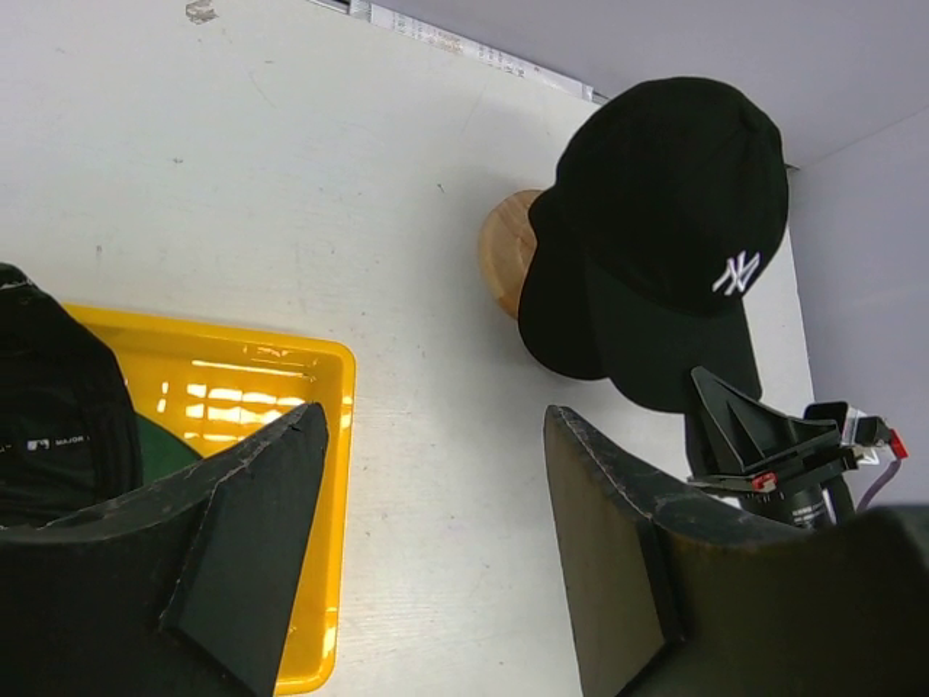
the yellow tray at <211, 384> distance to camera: 17.8 in
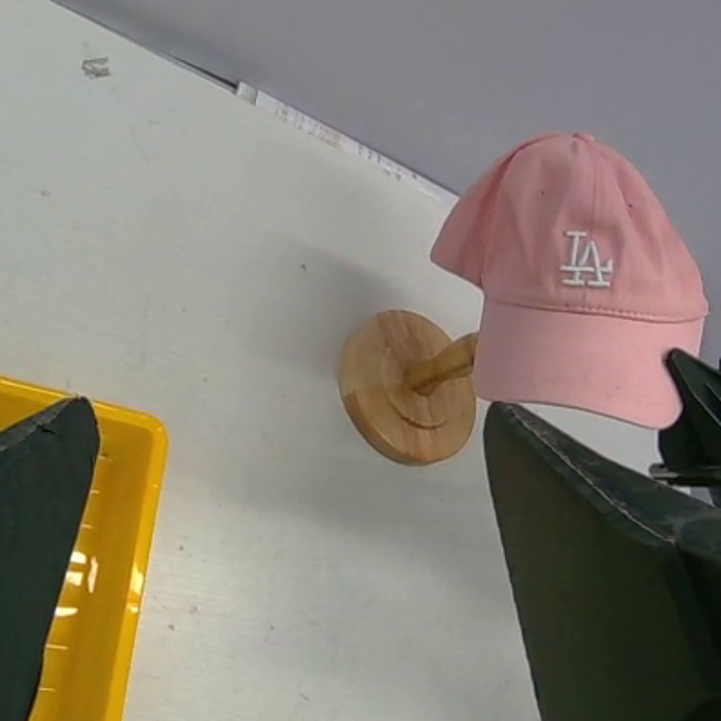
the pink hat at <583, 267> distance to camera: 18.4 in
